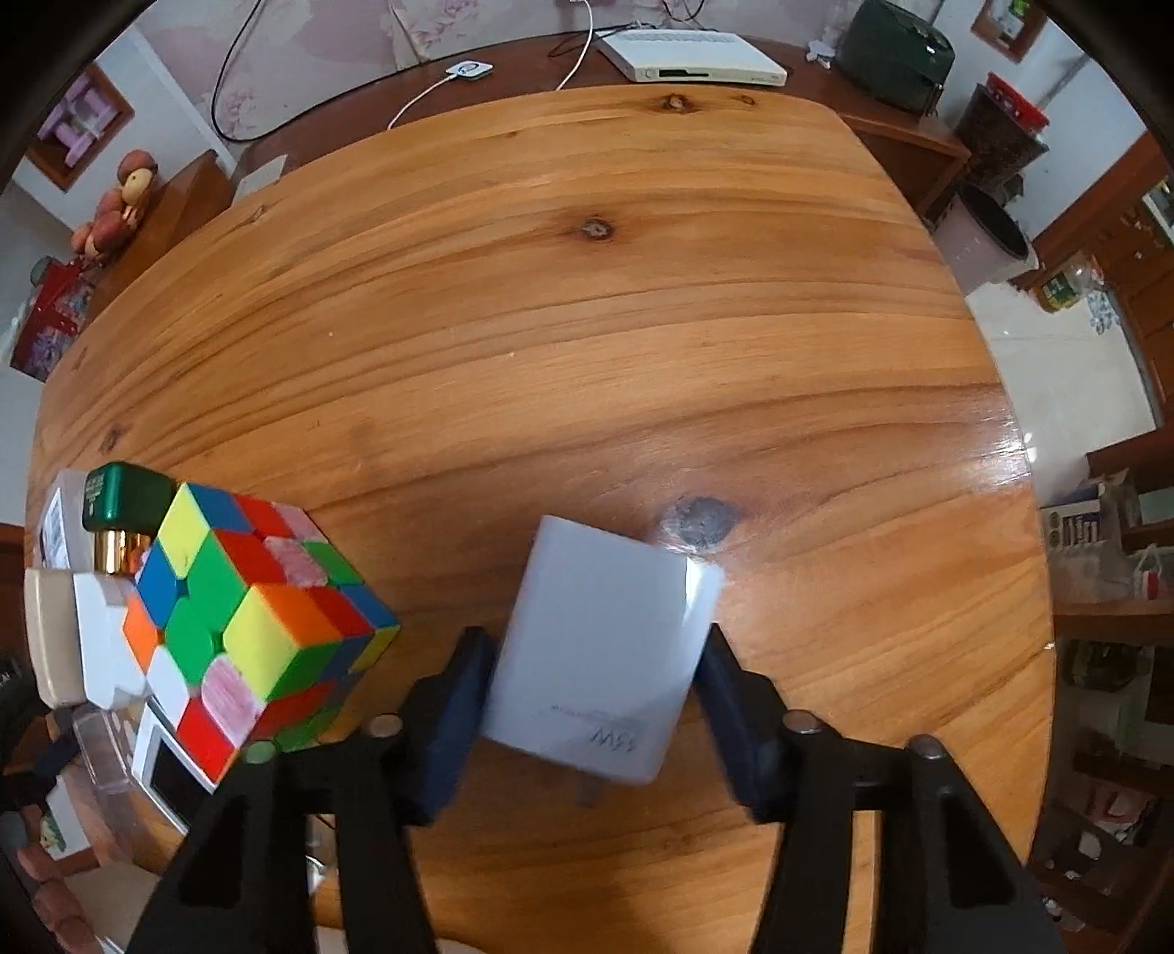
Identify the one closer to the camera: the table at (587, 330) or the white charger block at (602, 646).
The white charger block
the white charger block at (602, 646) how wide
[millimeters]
42 mm
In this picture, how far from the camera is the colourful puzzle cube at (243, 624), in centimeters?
7.0 cm
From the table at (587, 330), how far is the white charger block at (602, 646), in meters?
0.096 m
